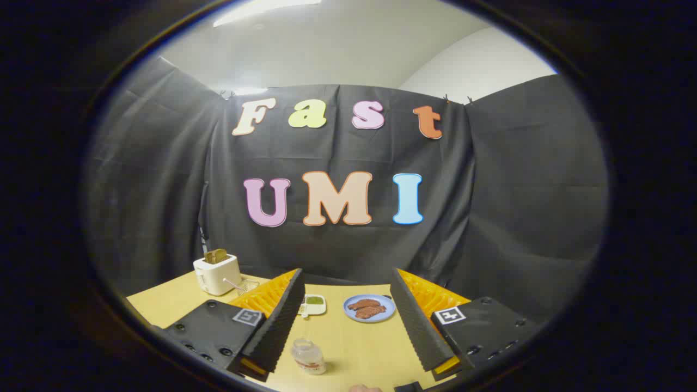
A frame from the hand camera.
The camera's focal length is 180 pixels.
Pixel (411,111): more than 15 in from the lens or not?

yes

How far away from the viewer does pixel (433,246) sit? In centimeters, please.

Close to 86.1 cm.

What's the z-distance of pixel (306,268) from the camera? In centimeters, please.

It's about 90.5 cm away.

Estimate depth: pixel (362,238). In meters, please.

It's roughly 0.891 m from the lens.

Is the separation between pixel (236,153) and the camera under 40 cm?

no

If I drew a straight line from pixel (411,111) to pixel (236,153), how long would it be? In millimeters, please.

I'd say 1113 mm.

